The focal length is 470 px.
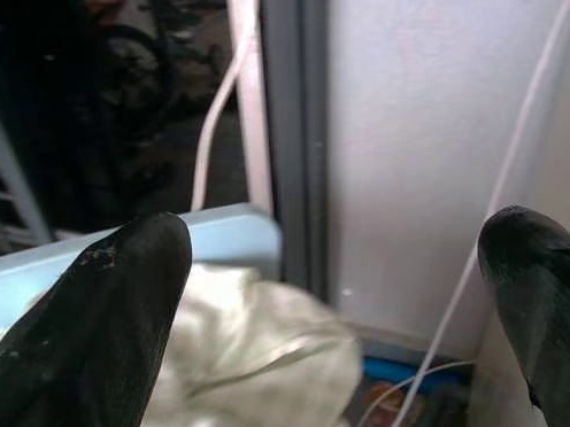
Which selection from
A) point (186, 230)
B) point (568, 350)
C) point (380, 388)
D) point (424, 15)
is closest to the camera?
point (568, 350)

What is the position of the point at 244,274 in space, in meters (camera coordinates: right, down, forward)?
(-0.031, 0.048, 0.369)

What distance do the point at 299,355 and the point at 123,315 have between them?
277 millimetres

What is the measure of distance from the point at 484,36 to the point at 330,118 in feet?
0.818

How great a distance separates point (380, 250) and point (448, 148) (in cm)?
24.3

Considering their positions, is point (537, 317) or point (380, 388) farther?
point (380, 388)

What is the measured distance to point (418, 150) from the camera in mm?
712

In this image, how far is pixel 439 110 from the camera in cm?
66.0

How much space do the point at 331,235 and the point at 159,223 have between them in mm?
785

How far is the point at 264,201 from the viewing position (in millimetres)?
765

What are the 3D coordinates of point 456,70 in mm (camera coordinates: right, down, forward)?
(231, -192, 615)

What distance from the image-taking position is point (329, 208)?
831mm

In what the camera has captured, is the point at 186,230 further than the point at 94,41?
No

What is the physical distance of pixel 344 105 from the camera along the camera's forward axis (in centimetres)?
71.0

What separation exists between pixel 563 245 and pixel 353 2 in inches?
24.05

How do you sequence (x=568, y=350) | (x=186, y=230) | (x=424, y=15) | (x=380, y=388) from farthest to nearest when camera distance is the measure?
(x=380, y=388), (x=424, y=15), (x=186, y=230), (x=568, y=350)

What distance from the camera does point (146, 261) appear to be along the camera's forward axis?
0.265 ft

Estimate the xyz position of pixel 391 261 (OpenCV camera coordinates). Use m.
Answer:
(0.197, 0.088, 0.857)

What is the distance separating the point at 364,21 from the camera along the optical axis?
623 mm

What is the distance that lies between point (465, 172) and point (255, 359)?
0.504 meters

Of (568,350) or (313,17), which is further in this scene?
(313,17)

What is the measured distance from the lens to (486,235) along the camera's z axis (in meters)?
0.097

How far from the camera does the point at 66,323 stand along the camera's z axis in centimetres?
6.4
